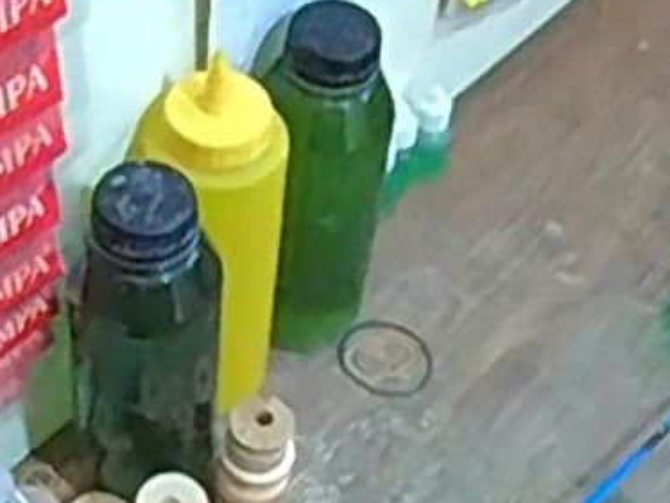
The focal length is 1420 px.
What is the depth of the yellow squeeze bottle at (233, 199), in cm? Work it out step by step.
Edge pixels: (160, 93), (261, 388)
True size ≈ 13.9 cm
Apparent size = √((261 - 160)² + (388 - 93)²) = 312 px
Depth = focal length × true size / apparent size = 1420 × 13.9 / 312 = 63.3 cm
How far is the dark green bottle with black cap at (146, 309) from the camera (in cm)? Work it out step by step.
Edge pixels: (146, 162), (131, 498)
True size ≈ 14.4 cm
Apparent size = √((146 - 131)² + (498 - 162)²) = 336 px
Depth = focal length × true size / apparent size = 1420 × 14.4 / 336 = 60.9 cm
